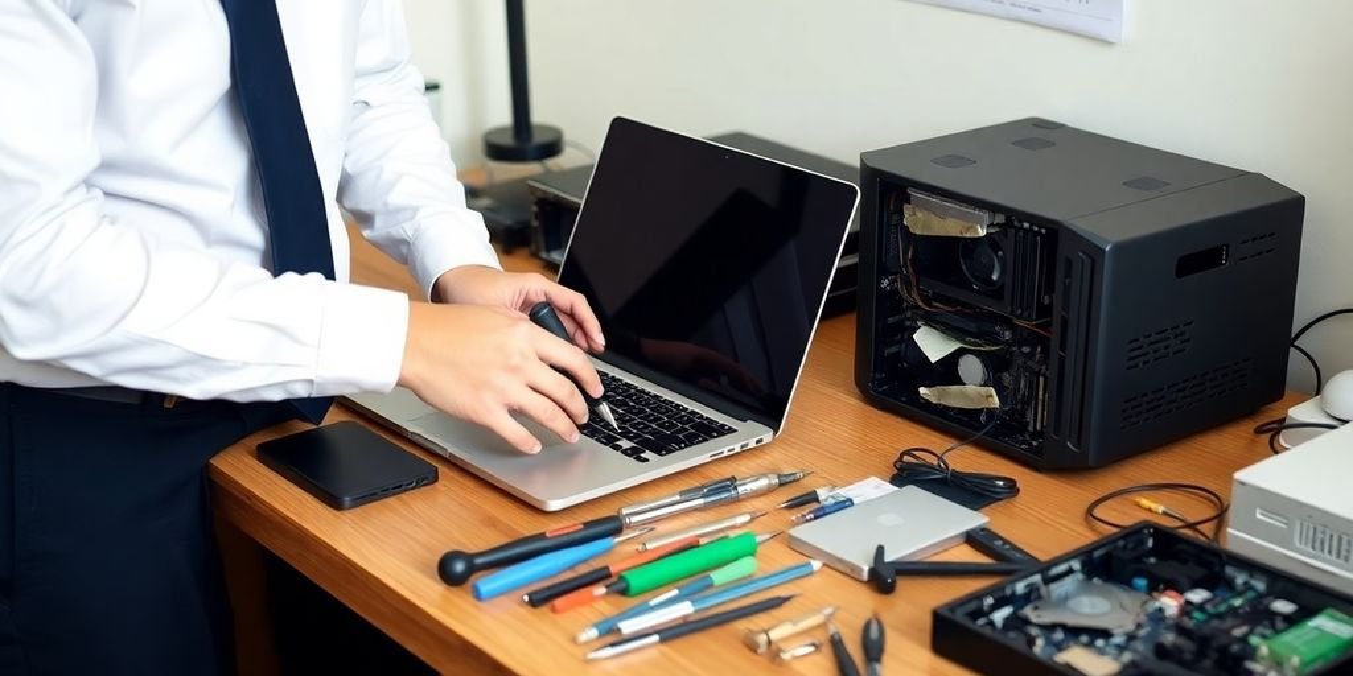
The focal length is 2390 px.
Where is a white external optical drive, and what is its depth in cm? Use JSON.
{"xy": [887, 527], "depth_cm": 178.3}
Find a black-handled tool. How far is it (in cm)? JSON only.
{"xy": [523, 549], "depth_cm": 174.3}
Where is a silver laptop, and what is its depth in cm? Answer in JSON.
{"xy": [670, 317], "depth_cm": 209.0}
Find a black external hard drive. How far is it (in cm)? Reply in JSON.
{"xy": [345, 464], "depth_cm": 191.6}
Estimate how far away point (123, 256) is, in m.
1.724
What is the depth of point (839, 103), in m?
2.407
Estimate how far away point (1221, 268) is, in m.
1.896
